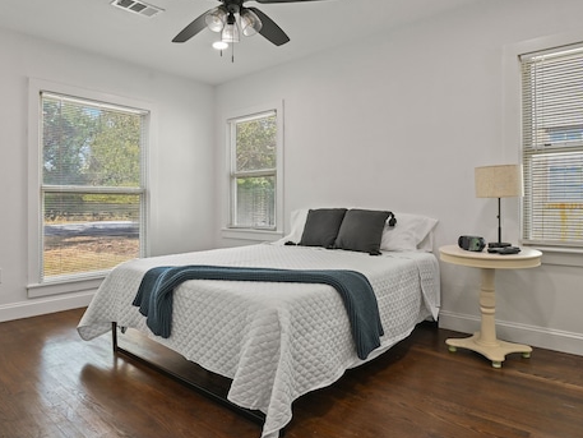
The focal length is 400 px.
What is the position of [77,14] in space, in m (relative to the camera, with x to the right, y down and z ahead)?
(-1.80, -1.72, 3.16)

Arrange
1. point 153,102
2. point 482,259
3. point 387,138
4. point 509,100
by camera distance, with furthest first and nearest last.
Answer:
point 153,102 → point 387,138 → point 509,100 → point 482,259

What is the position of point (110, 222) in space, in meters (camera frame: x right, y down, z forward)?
(-2.02, 0.04, 4.30)

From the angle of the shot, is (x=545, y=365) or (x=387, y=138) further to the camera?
(x=387, y=138)

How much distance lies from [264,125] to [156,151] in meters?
1.35

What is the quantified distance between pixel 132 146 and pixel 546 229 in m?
4.04

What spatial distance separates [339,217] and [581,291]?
5.93 ft

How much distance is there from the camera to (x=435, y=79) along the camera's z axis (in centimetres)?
357

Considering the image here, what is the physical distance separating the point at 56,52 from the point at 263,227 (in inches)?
114

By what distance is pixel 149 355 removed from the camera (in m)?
2.72

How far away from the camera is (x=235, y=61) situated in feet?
14.7

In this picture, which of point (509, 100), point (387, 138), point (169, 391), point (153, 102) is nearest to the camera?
point (169, 391)

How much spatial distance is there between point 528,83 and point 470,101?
399 mm

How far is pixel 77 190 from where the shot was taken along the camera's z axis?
156 inches

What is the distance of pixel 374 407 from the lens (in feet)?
7.16

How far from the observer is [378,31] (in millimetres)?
3805

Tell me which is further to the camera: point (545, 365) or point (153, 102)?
point (153, 102)

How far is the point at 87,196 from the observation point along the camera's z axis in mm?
4068

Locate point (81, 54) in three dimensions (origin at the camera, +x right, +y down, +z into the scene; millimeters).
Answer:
(-2171, -1697, 3884)

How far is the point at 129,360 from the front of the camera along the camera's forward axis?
2.65 metres

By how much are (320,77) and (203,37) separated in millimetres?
1284

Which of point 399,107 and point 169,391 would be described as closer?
point 169,391

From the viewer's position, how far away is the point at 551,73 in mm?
3137
